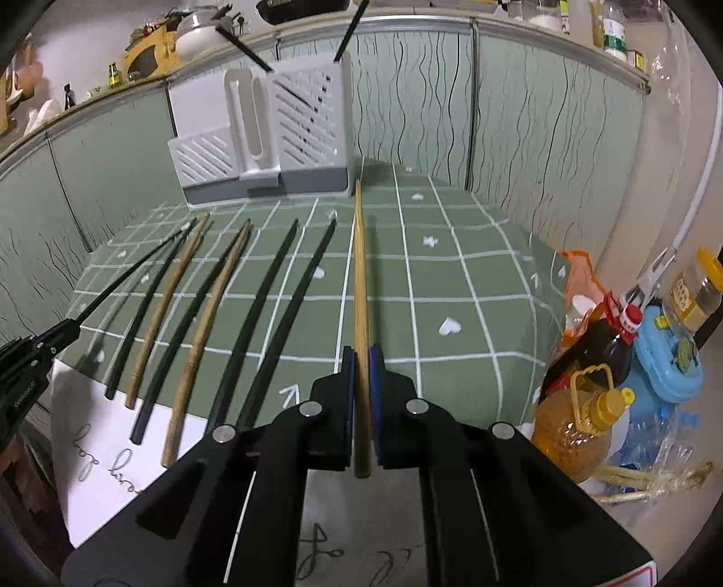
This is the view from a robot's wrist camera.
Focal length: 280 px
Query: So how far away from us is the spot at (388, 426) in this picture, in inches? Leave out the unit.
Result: 3.0
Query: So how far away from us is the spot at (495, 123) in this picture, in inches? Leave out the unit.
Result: 17.9
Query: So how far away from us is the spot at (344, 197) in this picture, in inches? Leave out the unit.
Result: 12.7
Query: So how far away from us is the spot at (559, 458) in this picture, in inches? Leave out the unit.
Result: 10.0
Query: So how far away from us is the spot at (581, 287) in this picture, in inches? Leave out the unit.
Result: 19.2
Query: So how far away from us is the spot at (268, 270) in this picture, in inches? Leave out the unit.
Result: 8.9
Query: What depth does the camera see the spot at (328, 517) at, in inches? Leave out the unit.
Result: 3.8
